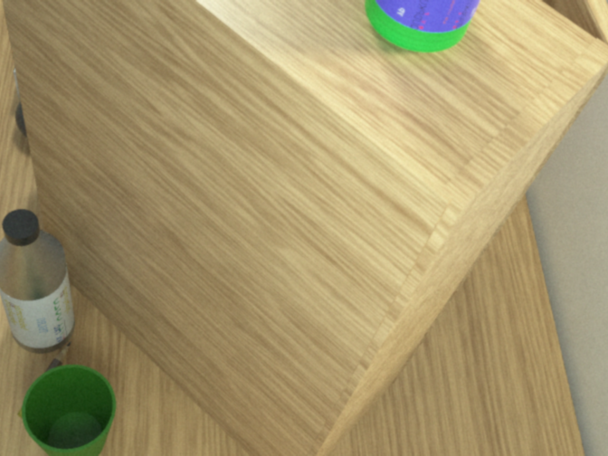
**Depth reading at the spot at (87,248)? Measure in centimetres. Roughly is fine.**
~82 cm

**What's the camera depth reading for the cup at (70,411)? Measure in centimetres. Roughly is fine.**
~85 cm

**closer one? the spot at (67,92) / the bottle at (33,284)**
the spot at (67,92)

